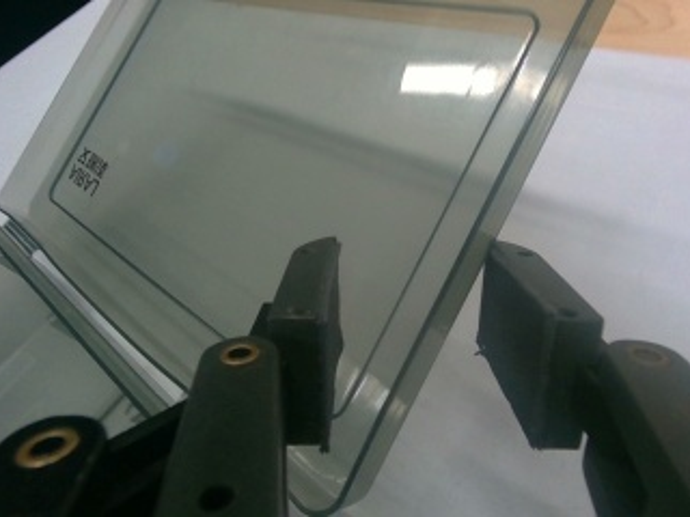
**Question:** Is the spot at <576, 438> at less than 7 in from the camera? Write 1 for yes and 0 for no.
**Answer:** 1

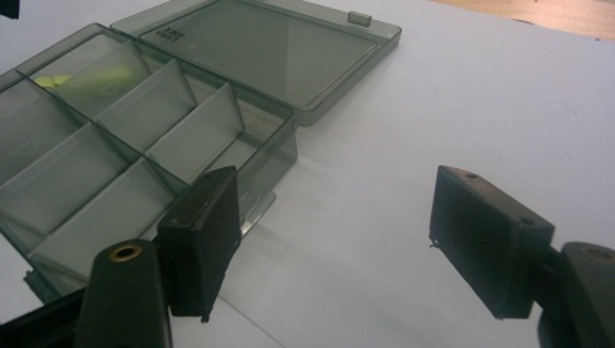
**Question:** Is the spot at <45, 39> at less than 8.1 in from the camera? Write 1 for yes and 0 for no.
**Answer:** 0

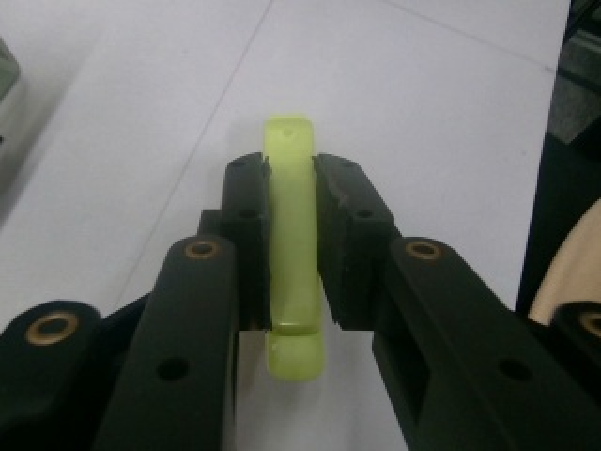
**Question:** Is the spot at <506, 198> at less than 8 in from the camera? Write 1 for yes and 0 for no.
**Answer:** 1

